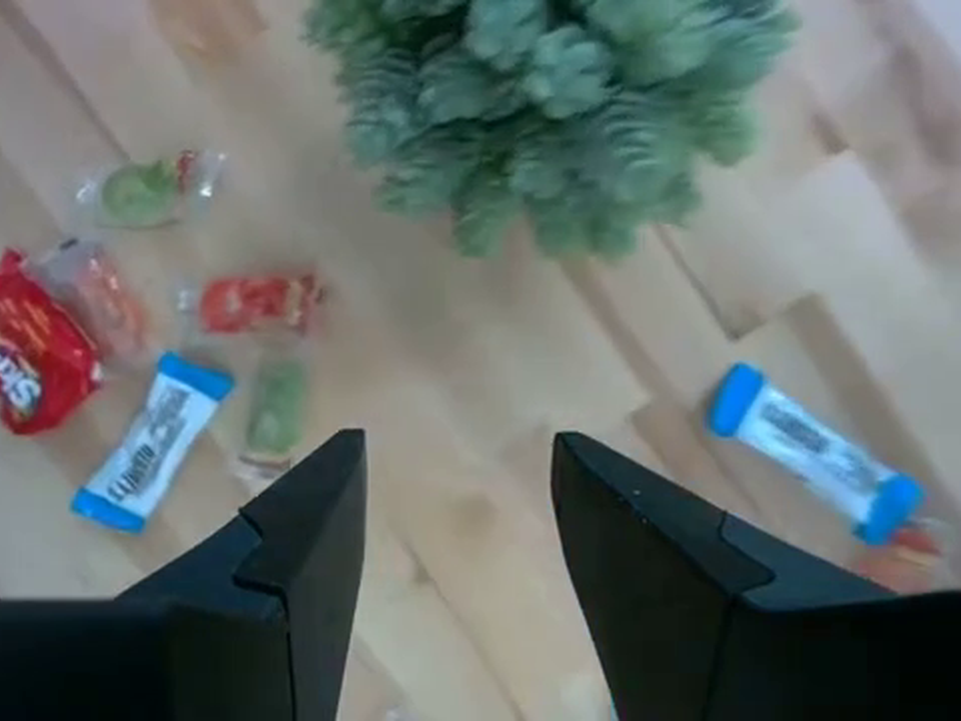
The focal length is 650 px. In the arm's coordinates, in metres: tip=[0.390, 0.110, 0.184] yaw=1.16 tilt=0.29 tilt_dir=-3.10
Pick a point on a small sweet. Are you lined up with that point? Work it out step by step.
Small sweet: pixel (11, 351)
Going straight down, the gripper lands at: (491, 354)
Error right in the image ≈ -0.215 m
Error up in the image ≈ 0.000 m
Image right, in the arm's axes = (cos(yaw), sin(yaw)) = (cos(1.16), sin(1.16)) = (0.399, 0.917)
Image up, in the arm's axes = (-sin(yaw), cos(yaw)) = (-0.917, 0.399)
Move = error right × image right + error up × image up = -0.215 × (0.399, 0.917) + 0.000 × (-0.917, 0.399) = (-0.086, -0.197) m
Target = tip + move = (0.390, 0.110) + (-0.086, -0.197) = (0.304, -0.087) m
Distance to move = √((-0.086)² + (-0.197)²) = 0.215 m
Lined up (within 0.02 m)? 0.215 ≥ 0.02, so no
